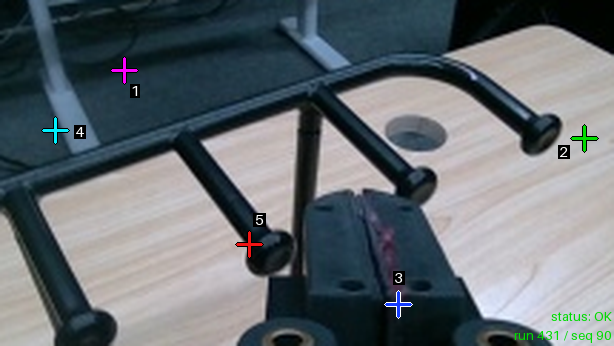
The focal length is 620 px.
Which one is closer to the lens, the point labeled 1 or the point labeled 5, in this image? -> The point labeled 5
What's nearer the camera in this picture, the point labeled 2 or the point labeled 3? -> The point labeled 3
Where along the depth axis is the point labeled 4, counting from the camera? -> Approximately 1525 millimeters
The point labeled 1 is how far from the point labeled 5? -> Approximately 1710 millimeters
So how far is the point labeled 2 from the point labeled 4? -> Approximately 1330 millimeters
